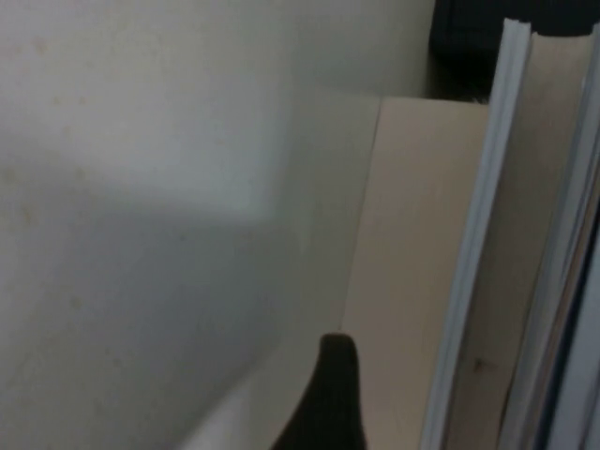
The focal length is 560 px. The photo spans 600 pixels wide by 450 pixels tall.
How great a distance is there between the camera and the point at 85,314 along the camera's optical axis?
0.096 m

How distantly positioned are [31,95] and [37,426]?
0.052 metres

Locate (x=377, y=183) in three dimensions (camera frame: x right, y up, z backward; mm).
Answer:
(31, 19, -216)

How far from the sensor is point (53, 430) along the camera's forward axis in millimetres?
94

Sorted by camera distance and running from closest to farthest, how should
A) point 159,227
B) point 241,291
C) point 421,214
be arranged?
1. point 159,227
2. point 241,291
3. point 421,214

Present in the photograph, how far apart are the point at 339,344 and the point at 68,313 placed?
4.7 cm

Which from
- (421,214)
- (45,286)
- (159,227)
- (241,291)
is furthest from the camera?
(421,214)

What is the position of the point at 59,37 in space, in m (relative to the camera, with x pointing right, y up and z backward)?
(-0.034, 0.028, -0.083)

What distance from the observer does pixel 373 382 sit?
211 millimetres

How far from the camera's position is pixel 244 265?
5.70 inches

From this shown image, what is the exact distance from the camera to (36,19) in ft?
0.258

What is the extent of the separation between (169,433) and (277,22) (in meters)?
0.100

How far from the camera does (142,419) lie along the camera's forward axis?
116 millimetres

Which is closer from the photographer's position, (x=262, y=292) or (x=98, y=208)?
(x=98, y=208)

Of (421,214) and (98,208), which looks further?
(421,214)

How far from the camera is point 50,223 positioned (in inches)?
3.41

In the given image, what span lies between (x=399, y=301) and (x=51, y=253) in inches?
5.67

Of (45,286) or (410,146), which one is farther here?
(410,146)

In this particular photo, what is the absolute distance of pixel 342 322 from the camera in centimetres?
21.9

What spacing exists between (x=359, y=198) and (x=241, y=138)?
89 millimetres

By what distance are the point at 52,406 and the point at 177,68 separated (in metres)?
0.064

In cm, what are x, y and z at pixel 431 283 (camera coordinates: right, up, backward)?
(4.8, -1.8, -20.3)

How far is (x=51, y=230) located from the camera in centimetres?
8.7
